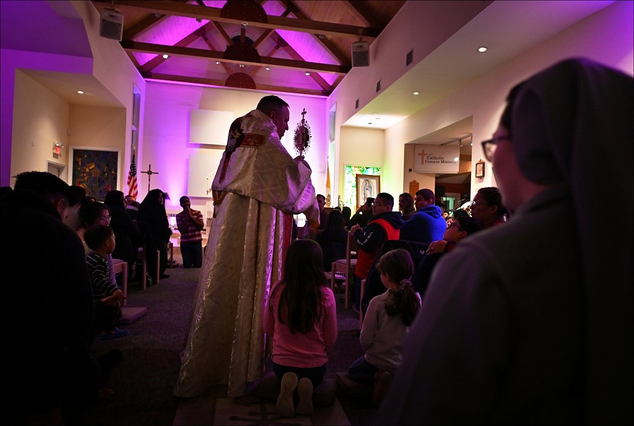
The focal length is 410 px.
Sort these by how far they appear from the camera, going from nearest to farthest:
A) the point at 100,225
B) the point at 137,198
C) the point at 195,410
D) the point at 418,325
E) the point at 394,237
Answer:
the point at 418,325, the point at 195,410, the point at 100,225, the point at 394,237, the point at 137,198

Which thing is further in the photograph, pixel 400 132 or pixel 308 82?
pixel 308 82

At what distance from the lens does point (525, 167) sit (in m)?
0.69

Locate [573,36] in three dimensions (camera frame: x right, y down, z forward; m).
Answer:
(3.18, -2.20, 5.12)

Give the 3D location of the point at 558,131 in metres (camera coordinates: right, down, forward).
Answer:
(0.37, -0.13, 0.63)

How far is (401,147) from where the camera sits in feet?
35.4

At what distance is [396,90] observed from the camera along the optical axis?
8.34 meters

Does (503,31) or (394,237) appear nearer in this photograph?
(394,237)

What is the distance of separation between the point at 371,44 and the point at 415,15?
8.41 feet

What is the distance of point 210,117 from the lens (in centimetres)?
1334

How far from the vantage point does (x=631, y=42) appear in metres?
4.32

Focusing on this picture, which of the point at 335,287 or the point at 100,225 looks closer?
the point at 100,225

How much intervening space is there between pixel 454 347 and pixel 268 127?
93.3 inches

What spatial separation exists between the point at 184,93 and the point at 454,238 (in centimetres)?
1260

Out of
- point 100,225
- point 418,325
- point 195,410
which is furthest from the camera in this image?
point 100,225

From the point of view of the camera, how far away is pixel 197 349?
2502 mm

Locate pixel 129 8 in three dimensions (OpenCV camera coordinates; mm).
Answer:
(-4282, -4655, 9391)

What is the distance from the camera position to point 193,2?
465 inches

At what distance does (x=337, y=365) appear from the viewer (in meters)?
3.20

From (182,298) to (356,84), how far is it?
24.7 ft

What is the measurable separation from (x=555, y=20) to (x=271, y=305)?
5000mm

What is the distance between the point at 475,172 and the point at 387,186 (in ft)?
15.4

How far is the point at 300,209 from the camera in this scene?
2779mm
